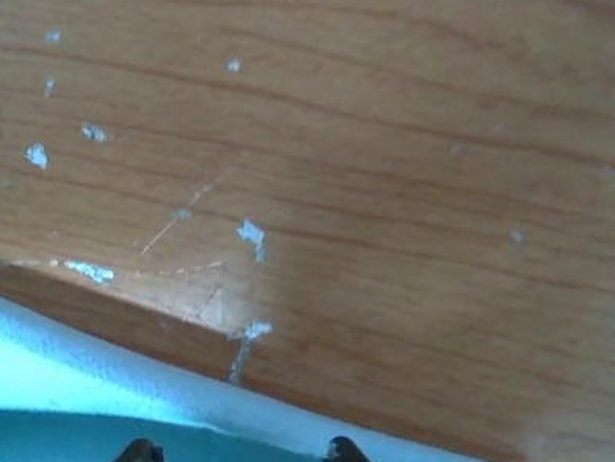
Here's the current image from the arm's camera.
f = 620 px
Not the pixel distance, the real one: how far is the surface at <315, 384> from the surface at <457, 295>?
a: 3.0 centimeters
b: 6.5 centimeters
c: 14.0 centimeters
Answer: a: 3.0 centimeters
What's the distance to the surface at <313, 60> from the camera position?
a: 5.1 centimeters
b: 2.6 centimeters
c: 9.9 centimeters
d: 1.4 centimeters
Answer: c: 9.9 centimeters
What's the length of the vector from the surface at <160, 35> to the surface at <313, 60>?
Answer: 2.7 centimeters
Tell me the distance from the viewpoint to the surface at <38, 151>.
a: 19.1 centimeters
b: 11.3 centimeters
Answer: b: 11.3 centimeters
